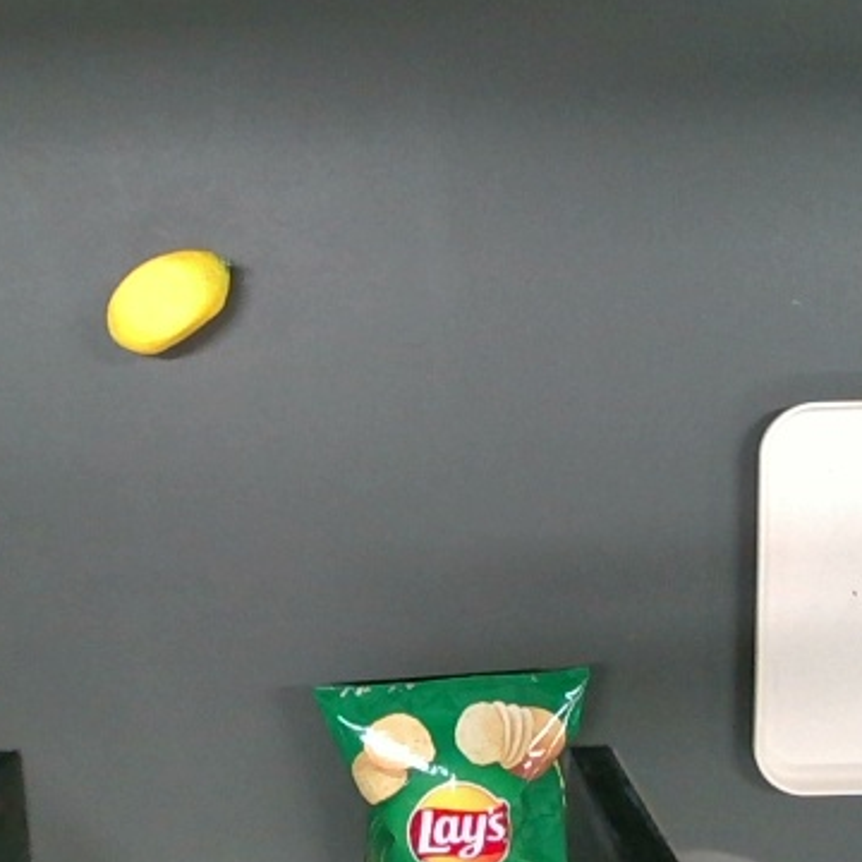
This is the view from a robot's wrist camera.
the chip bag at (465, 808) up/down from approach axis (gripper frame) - down by 22.0 centimeters
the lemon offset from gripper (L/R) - left by 9.7 centimeters
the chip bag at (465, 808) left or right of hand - right
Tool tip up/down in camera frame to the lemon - up
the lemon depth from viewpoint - 55.2 centimeters
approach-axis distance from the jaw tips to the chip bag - 35.5 centimeters
